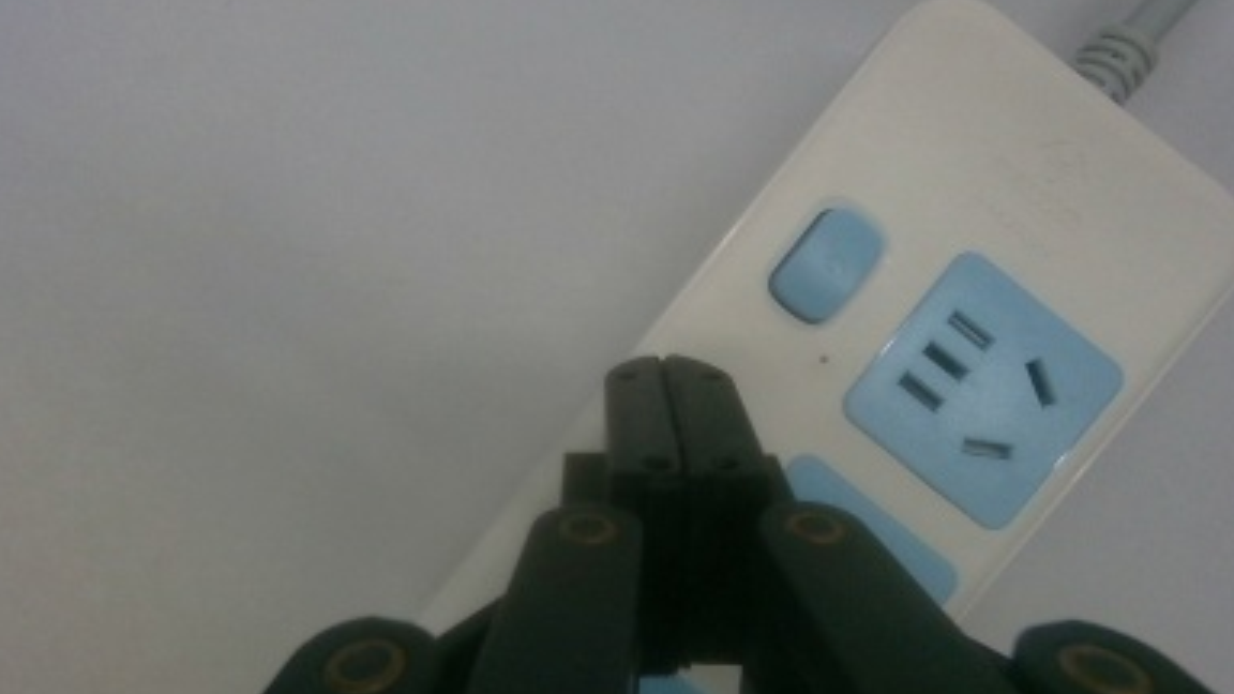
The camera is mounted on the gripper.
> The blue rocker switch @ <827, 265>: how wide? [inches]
Roughly 0.5 in.
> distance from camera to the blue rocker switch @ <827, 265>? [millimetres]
It's 114 mm away.
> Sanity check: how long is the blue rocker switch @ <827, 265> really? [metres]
It comes to about 0.019 m.
